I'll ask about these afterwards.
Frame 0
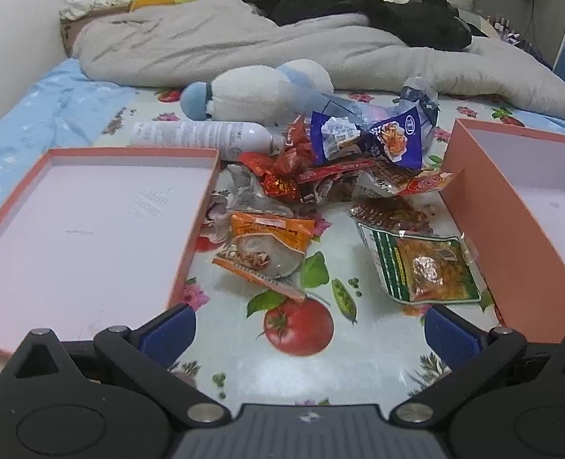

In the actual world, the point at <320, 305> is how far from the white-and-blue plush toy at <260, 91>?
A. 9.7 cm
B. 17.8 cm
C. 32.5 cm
C
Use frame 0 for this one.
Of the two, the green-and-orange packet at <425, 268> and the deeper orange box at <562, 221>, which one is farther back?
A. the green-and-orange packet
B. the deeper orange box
B
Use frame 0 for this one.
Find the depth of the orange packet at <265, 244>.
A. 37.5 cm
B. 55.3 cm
A
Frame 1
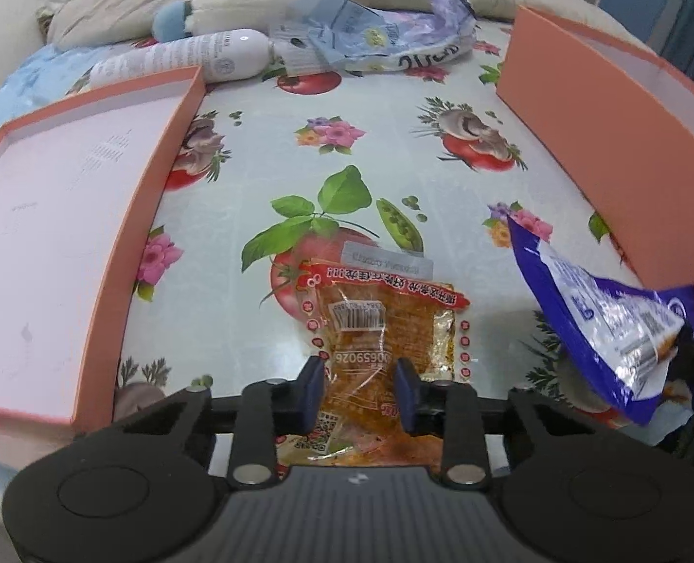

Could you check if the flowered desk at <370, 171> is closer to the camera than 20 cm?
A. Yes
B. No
B
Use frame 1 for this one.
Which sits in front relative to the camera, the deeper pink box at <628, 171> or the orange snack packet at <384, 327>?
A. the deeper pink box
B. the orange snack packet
B
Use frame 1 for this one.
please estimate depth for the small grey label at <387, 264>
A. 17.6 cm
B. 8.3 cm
A
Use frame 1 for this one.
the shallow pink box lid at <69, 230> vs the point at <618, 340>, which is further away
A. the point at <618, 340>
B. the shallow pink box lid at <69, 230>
B
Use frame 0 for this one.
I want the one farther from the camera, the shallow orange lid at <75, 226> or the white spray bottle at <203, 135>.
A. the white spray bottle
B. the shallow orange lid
A
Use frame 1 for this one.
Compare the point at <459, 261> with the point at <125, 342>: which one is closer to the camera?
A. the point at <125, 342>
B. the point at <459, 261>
A
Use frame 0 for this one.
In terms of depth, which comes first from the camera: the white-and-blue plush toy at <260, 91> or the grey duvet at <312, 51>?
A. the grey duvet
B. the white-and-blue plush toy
B
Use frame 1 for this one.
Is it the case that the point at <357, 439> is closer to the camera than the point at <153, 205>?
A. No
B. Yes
B
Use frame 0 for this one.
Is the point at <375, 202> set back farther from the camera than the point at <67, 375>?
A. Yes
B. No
A
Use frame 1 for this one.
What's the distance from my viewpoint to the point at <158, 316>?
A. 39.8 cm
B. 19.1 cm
B
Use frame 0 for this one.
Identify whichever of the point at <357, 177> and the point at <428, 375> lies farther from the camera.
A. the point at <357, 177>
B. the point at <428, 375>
A
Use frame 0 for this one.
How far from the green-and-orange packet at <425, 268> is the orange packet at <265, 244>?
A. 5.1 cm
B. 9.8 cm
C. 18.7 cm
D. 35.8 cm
C
